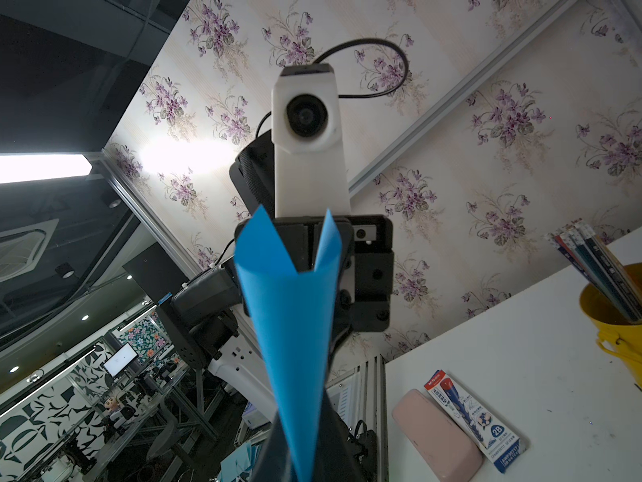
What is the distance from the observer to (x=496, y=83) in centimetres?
55.3

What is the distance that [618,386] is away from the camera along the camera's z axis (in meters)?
0.371

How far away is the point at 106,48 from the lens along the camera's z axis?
1953 millimetres

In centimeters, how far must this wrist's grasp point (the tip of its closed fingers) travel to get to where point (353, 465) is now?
3.5

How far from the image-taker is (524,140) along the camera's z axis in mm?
574

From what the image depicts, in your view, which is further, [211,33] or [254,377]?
[211,33]

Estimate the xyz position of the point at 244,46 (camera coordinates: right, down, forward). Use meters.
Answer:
(-0.178, -0.418, 0.606)

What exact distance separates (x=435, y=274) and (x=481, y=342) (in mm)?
165

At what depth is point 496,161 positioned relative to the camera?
1.946 feet

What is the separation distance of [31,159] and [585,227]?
38.89 inches

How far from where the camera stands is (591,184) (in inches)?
22.66

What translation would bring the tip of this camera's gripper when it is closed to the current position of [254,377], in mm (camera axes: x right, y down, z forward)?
(-102, 157, 339)

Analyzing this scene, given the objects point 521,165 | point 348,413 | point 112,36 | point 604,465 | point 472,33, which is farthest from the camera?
point 112,36

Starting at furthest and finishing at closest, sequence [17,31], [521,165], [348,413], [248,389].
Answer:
[17,31]
[348,413]
[521,165]
[248,389]

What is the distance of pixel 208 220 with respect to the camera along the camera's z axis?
2.452ft

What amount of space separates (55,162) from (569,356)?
3.493 ft

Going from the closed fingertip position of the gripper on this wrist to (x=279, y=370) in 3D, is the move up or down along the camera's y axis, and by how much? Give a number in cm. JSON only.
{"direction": "up", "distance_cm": 2.4}

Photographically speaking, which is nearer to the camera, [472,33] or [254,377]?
[254,377]

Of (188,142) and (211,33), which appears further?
(188,142)

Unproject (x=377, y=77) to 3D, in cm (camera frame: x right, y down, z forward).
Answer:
(11.7, -32.3, 58.3)

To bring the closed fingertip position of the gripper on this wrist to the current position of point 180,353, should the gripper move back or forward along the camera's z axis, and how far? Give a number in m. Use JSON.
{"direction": "forward", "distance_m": 0.319}

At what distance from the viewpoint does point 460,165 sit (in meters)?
0.606

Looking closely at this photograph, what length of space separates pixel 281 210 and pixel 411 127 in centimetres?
48.6

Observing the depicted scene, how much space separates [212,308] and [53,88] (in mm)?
2779

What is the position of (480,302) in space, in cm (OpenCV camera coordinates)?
(37.5, 13.5, 67.6)

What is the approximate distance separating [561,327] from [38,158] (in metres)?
1.082

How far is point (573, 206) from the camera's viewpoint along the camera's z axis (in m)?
0.592
